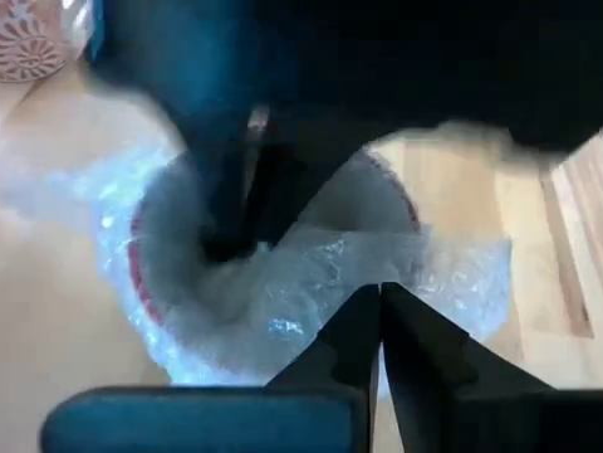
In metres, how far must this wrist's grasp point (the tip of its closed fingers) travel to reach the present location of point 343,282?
0.018

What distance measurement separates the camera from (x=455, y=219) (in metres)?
0.258

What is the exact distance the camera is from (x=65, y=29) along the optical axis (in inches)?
11.10

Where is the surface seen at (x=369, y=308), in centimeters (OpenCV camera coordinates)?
(1.5, 1.8, 8.7)

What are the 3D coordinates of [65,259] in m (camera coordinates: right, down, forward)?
(-0.123, 0.018, 0.225)

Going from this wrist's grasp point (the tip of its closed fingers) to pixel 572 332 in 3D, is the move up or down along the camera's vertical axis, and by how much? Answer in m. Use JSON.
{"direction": "down", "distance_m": 0.042}

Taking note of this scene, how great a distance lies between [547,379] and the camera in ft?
0.677

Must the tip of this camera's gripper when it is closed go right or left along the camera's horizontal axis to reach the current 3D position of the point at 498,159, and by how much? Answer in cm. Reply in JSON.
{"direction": "right", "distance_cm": 12.6}

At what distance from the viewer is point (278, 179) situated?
0.107m

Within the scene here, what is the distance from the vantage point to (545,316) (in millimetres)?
226

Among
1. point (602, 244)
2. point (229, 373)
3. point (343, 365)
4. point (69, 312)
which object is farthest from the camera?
point (602, 244)

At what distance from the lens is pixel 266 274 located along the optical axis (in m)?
0.126

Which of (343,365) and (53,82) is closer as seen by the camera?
(343,365)

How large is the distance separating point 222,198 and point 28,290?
0.158m

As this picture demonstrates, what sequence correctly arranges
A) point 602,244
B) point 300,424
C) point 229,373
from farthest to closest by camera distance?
point 602,244
point 229,373
point 300,424

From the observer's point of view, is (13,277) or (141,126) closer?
(13,277)

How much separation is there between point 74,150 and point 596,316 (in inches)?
13.16

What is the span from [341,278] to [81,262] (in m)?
0.163

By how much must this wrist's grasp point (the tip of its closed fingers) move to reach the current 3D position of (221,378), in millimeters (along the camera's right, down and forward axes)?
(-42, 20, 2)

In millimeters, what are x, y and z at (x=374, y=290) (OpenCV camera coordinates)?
(18, 16, 100)

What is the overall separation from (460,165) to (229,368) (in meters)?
0.234

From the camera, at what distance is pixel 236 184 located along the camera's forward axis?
0.354ft

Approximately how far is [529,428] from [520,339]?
8.41 inches

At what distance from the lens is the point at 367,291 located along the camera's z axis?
9.8 cm

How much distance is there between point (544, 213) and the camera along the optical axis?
26.7 cm

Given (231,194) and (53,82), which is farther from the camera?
(53,82)

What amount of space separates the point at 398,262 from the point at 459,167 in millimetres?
187
